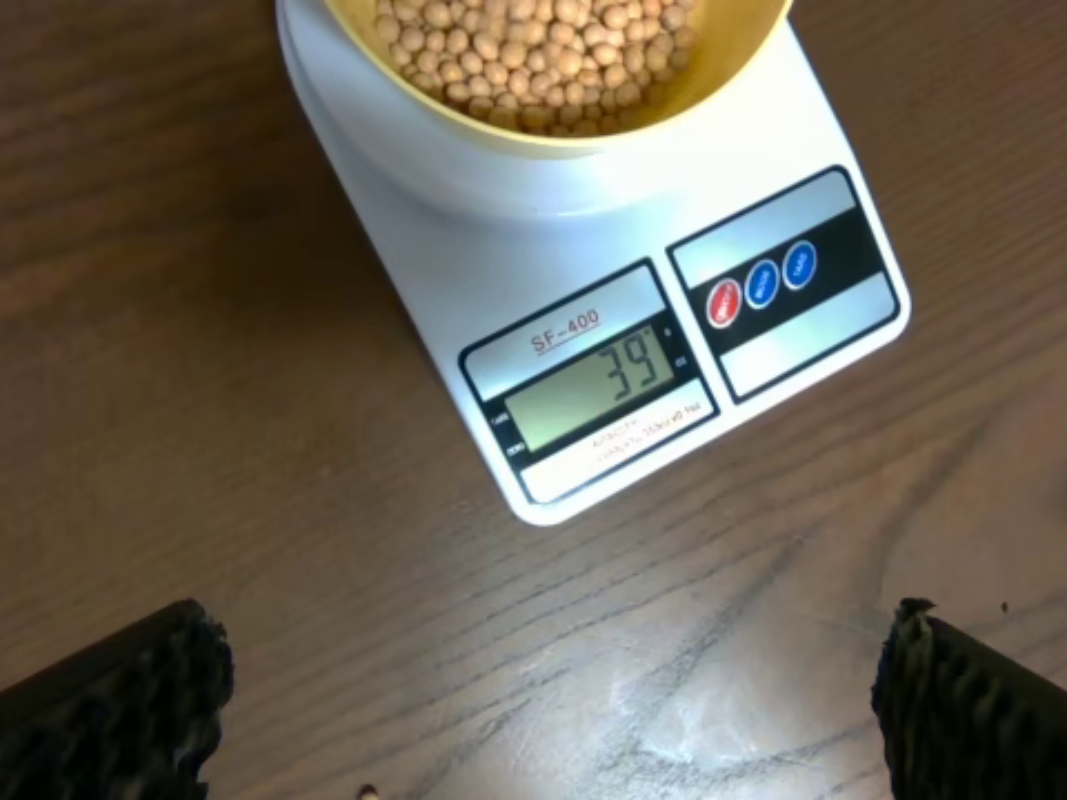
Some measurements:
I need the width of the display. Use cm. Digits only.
1.9
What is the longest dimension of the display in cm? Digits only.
5.1
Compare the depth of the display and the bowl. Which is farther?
display
